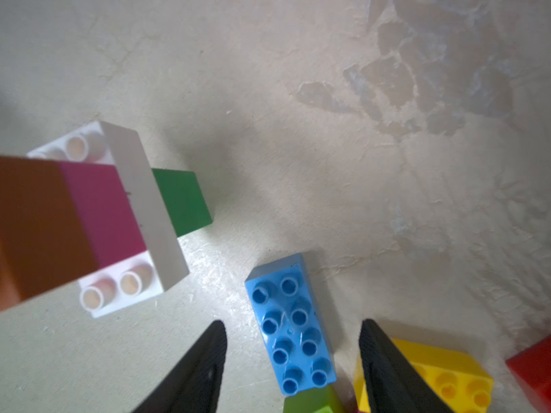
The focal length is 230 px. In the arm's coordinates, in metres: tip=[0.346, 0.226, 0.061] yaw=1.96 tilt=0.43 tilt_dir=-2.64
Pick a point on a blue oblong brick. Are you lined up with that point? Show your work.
Blue oblong brick: at (290, 325)
Where the gripper would land: (296, 305)
Gap right in the picture: about -0.004 m
Gap up in the picture: about -0.011 m
Picture right, in the arm's axes = (cos(yaw), sin(yaw)) = (cos(1.96), sin(1.96)) = (-0.379, 0.925)
Picture up, in the arm's axes = (-sin(yaw), cos(yaw)) = (-0.925, -0.379)
Move = gap right * picture right + gap up * picture up = -0.004 * (-0.379, 0.925) + (-0.011) * (-0.925, -0.379) = (0.012, 0.000) m
Target = tip + move = (0.346, 0.226) + (0.012, 0.000) = (0.358, 0.226) m
Length of the move = sqrt(0.012^2 + 0.000^2) = 0.012 m
Lined up (within 0.02 m)? 0.012 < 0.02, so yes
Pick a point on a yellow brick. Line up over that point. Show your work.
Yellow brick: at (445, 368)
Where the gripper would land: (296, 305)
Gap right in the picture: about 0.078 m
Gap up in the picture: about -0.030 m
Picture right, in the arm's axes = (cos(yaw), sin(yaw)) = (cos(1.96), sin(1.96)) = (-0.379, 0.925)
Picture up, in the arm's axes = (-sin(yaw), cos(yaw)) = (-0.925, -0.379)
Move = gap right * picture right + gap up * picture up = 0.078 * (-0.379, 0.925) + (-0.030) * (-0.925, -0.379) = (-0.002, 0.084) m
Target = tip + move = (0.346, 0.226) + (-0.002, 0.084) = (0.344, 0.310) m
Length of the move = sqrt((-0.002)^2 + 0.084^2) = 0.084 m
Lined up before the move (within 0.02 m)? 0.084 >= 0.02, so no
